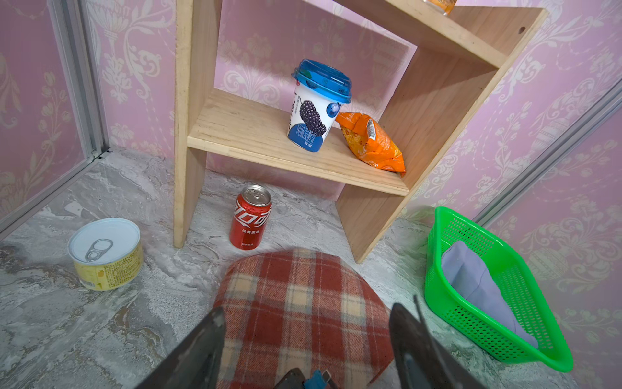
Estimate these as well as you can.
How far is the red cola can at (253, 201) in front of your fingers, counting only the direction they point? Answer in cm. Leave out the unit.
27.4

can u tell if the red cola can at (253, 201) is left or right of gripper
left

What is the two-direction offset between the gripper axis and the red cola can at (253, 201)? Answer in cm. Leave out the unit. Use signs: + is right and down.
(-9.7, 10.2)

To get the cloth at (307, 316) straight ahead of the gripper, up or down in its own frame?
down

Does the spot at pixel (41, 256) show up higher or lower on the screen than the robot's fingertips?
higher

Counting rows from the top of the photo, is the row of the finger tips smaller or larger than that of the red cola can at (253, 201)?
larger

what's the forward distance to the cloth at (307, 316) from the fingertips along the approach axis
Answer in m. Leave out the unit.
0.153

